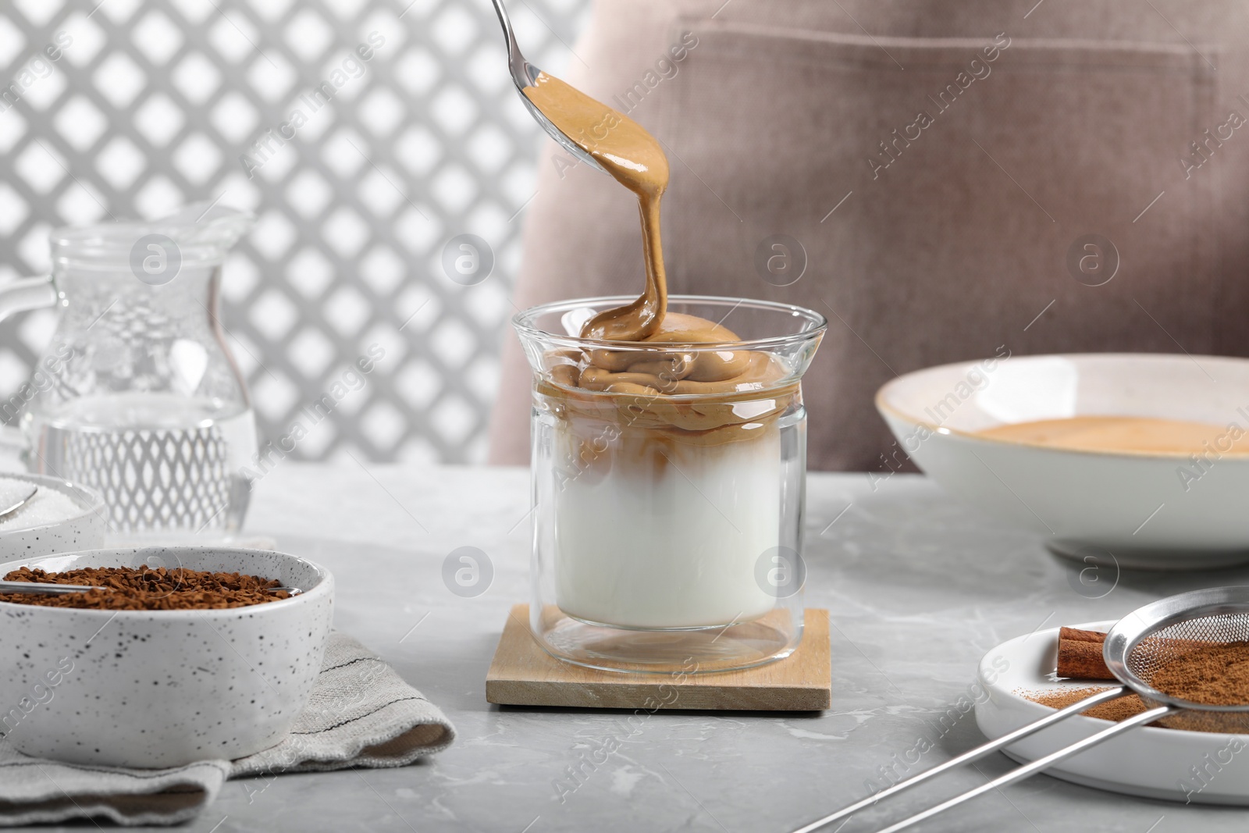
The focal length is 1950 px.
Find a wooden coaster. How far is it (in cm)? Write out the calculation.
Position in the image: (643, 689)
Edge pixels: (486, 674), (830, 680)
Size in pixels = √((830 − 486)² + (680 − 674)²) = 344 px
True size ≈ 9.5 cm
Distance = focal length × true size ÷ size in pixels = 1950 × 9.5 ÷ 344 = 53.9 cm
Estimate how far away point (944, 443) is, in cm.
65.0
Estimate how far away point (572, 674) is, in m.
0.542
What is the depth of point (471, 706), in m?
0.542
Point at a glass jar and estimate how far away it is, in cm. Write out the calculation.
Position in the image: (667, 491)
Edge pixels: (660, 671), (678, 296)
Size in pixels = √((678 − 660)² + (671 − 296)²) = 375 px
True size ≈ 10.4 cm
Distance = focal length × true size ÷ size in pixels = 1950 × 10.4 ÷ 375 = 54.1 cm
